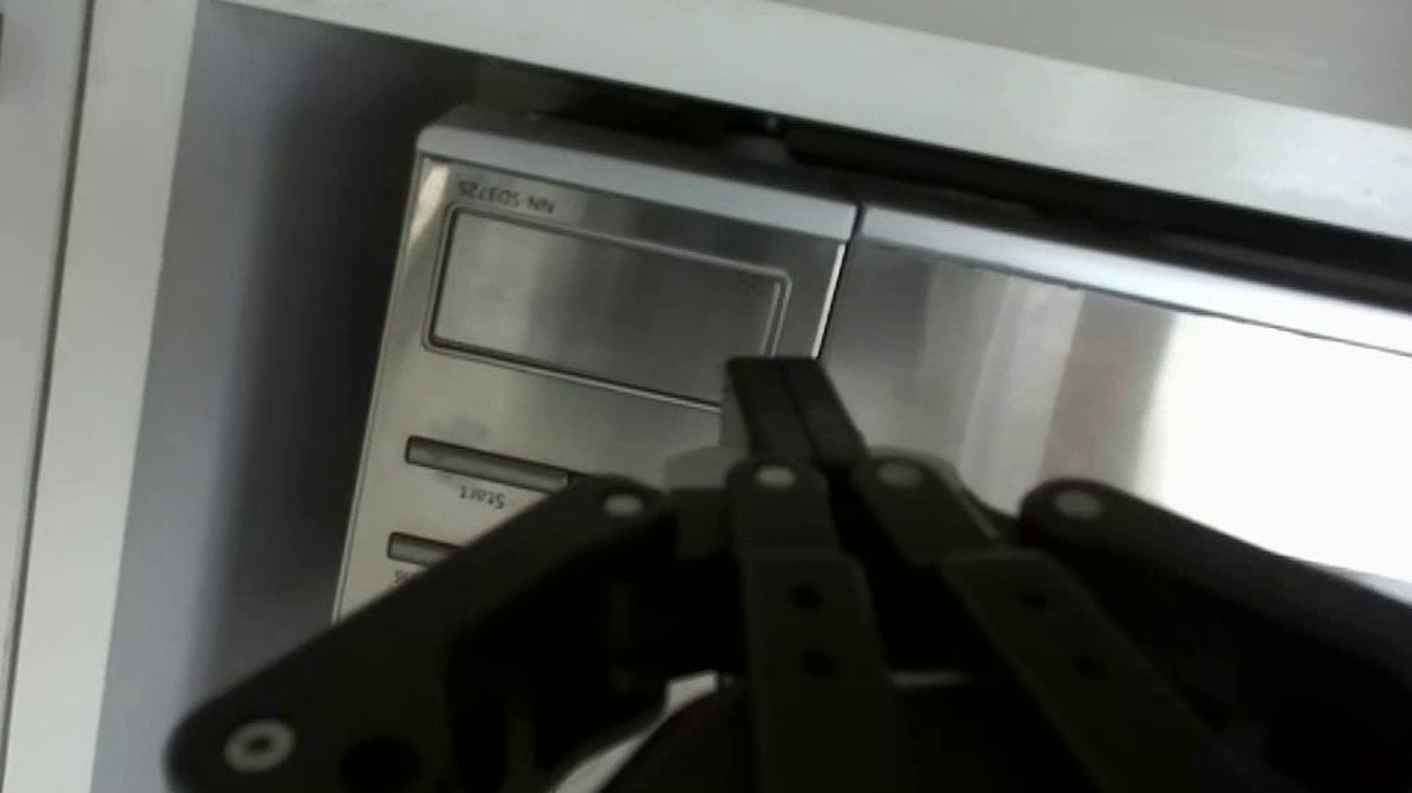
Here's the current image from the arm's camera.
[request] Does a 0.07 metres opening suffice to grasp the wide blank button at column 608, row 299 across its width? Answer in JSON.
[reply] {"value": true}
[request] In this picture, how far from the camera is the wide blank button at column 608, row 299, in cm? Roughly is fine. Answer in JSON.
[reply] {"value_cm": 21}
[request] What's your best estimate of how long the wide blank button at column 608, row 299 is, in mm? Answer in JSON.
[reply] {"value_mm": 65}
